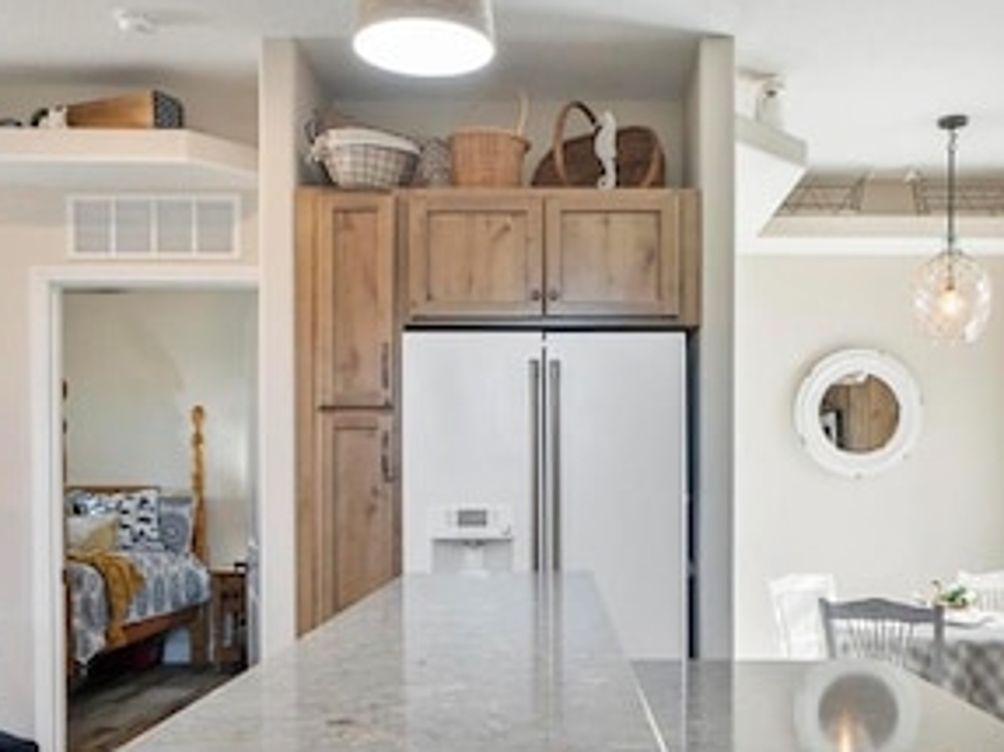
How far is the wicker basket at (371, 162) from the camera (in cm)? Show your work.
Endpoints: (309, 154), (419, 159)
Physical span ≈ 37.9 cm
Span in the image = √((419 - 309)² + (159 - 154)²) = 110 px
Focal length ≈ 1130 px
Distance from the camera = focal length × physical span / span in the image = 1130 × 37.9 / 110 = 389.3 cm
